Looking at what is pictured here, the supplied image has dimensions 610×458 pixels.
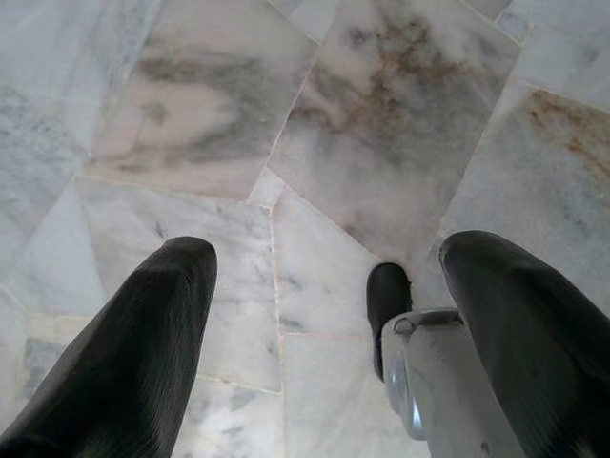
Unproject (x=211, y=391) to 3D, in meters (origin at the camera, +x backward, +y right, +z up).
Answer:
(-0.661, -0.166, -0.278)

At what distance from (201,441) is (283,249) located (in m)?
0.358

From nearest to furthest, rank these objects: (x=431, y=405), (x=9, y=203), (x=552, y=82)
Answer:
1. (x=431, y=405)
2. (x=552, y=82)
3. (x=9, y=203)

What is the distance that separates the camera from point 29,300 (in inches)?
27.71

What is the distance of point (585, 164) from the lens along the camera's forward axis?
0.609 metres

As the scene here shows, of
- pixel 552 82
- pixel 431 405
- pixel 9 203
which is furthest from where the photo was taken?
pixel 9 203

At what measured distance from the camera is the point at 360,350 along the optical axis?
2.079 feet

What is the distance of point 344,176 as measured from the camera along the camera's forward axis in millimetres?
644

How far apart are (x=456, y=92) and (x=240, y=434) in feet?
2.216

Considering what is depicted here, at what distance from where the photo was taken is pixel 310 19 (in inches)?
25.91

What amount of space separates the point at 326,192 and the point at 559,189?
370 millimetres

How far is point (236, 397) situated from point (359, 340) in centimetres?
23.2

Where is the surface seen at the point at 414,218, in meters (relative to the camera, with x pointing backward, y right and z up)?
(-0.629, 0.172, 0.017)

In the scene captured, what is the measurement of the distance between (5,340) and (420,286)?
2.459 ft

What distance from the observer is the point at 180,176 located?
67.4 cm

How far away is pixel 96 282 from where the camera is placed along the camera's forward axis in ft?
2.257

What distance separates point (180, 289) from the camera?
0.240 feet

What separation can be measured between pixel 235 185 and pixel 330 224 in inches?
6.88

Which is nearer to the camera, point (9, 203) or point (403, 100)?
point (403, 100)

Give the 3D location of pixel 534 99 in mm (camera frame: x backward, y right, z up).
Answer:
(-619, 364, 209)

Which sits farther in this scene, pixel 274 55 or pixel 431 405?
pixel 274 55

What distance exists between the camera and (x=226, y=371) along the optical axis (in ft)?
2.162
